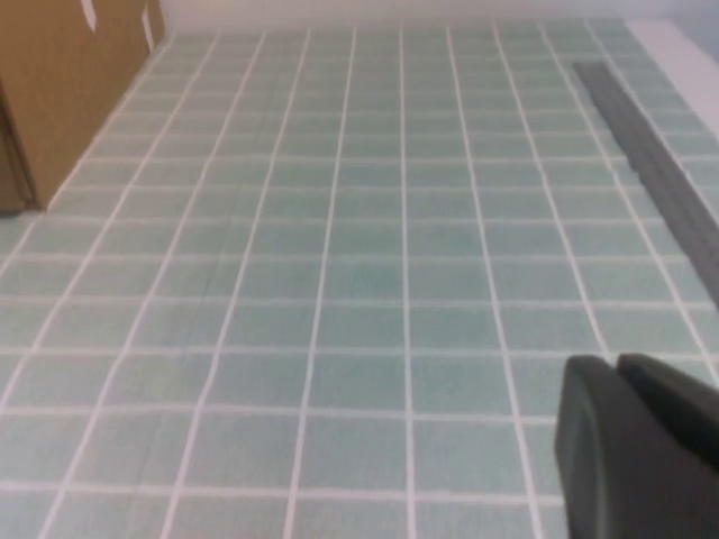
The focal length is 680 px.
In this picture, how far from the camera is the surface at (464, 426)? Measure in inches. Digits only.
12.0
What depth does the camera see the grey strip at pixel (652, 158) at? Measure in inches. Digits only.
19.5
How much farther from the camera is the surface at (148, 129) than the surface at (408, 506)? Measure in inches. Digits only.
11.1
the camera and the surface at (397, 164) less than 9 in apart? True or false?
False
